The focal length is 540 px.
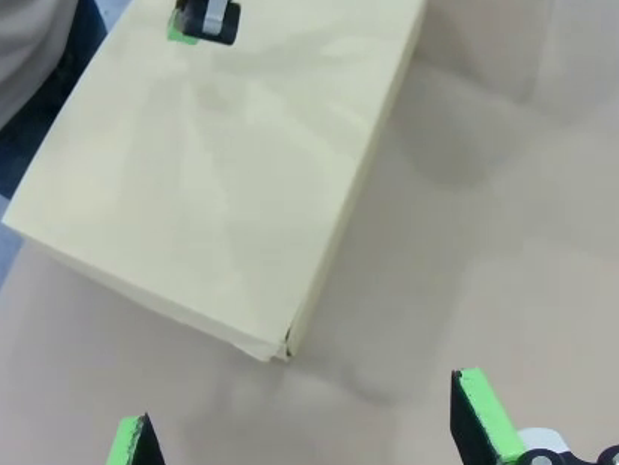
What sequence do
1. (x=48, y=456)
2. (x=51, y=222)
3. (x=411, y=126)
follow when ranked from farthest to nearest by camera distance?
(x=411, y=126), (x=48, y=456), (x=51, y=222)

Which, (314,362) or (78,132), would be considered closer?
(78,132)

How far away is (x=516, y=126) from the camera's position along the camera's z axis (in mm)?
497

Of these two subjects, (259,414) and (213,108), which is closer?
(213,108)

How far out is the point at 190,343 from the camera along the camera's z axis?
0.437 metres

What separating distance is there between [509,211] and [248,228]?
25.7 centimetres

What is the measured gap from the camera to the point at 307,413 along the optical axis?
422 mm

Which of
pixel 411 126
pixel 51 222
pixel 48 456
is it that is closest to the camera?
pixel 51 222

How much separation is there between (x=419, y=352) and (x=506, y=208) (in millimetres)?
153

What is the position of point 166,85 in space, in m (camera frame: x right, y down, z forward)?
(-0.101, -0.106, 0.371)

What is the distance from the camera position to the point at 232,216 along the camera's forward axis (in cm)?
34.3

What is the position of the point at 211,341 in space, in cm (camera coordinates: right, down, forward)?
(-8.0, 9.0, 43.8)

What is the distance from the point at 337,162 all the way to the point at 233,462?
0.251 m

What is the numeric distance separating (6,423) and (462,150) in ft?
1.594

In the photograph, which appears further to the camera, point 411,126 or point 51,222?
point 411,126

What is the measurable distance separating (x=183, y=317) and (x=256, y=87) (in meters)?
0.166

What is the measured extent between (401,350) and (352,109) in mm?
200

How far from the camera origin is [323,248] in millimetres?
338

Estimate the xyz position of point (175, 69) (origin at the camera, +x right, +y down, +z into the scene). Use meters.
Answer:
(-0.096, -0.119, 0.375)

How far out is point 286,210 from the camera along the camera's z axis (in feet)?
1.131

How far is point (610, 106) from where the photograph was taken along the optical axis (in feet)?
1.661

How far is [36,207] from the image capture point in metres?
0.344

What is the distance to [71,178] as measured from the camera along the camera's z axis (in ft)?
1.149
